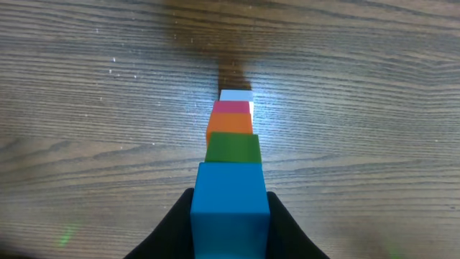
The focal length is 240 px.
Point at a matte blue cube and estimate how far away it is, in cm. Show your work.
Position in the image: (231, 211)
Edges: (191, 210), (269, 210)
Span in the image = 269 - 191 = 78 px
Physical span ≈ 2.5 cm
Depth = focal length · physical span / span in the image = 240 · 2.5 / 78 = 7.7 cm
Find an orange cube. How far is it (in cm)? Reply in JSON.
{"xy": [226, 122], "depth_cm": 12.9}
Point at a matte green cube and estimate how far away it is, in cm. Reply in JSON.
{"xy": [233, 147], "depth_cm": 10.8}
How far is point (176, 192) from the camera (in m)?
0.253
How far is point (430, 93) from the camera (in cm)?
19.3
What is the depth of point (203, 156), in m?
0.229
